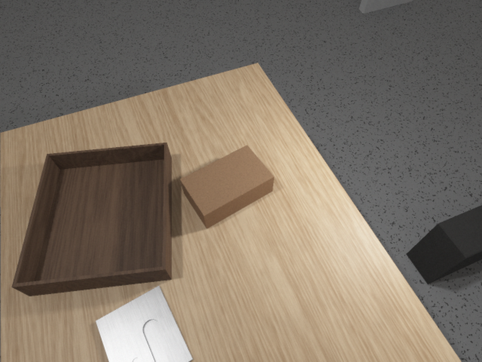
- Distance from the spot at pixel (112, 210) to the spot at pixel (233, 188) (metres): 0.322 m
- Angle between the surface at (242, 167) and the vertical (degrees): 90 deg
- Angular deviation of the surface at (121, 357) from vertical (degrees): 90 deg
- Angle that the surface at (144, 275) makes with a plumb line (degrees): 1 deg
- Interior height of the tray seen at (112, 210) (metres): 0.063 m
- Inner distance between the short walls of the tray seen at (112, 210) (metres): 0.340 m
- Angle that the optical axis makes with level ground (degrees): 56 deg
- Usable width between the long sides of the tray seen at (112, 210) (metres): 0.304 m
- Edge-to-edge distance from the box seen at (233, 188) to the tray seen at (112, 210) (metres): 0.033 m
